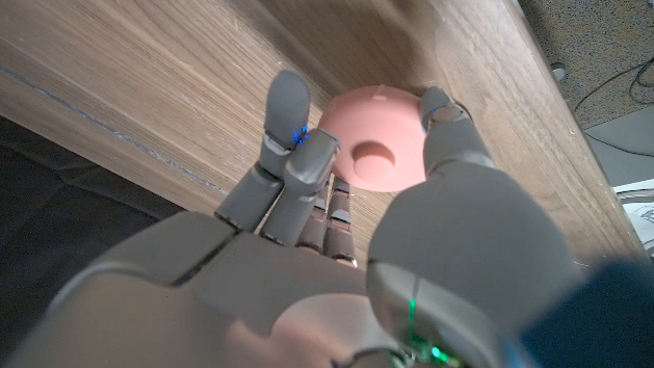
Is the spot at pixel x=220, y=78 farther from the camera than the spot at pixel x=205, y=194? no
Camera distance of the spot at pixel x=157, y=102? around 29.5 centimetres
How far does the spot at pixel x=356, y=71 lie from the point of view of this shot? around 18.4 centimetres
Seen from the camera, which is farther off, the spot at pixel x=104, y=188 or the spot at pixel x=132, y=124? the spot at pixel x=104, y=188
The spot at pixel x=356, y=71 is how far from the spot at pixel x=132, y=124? around 36.3 centimetres
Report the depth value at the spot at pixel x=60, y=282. around 47.0 centimetres
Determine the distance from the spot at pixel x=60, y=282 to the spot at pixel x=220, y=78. around 56.7 centimetres
